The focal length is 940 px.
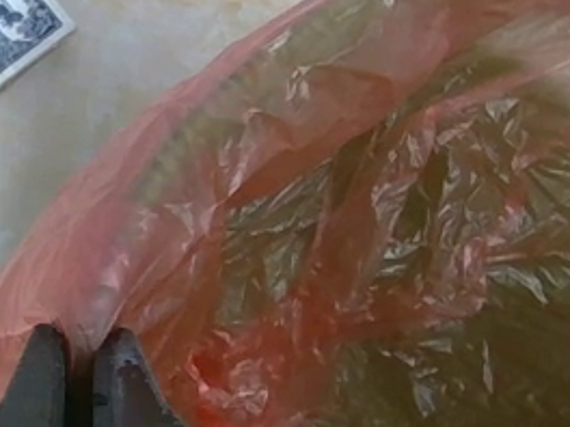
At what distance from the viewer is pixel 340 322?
12.24 inches

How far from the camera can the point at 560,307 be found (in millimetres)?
316

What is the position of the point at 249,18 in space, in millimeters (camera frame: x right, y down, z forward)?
(-22, -106, 515)

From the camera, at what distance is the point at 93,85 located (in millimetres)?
465

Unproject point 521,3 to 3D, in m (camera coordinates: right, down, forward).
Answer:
(0.047, -0.043, 0.207)

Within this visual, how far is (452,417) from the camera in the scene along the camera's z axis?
0.323 meters

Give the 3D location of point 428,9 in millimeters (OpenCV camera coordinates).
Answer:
(26, -38, 185)

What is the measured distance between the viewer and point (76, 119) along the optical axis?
1.500 ft

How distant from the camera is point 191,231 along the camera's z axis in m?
0.148

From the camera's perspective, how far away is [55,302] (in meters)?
0.136

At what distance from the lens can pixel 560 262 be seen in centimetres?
31.2

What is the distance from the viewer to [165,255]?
14.3 cm
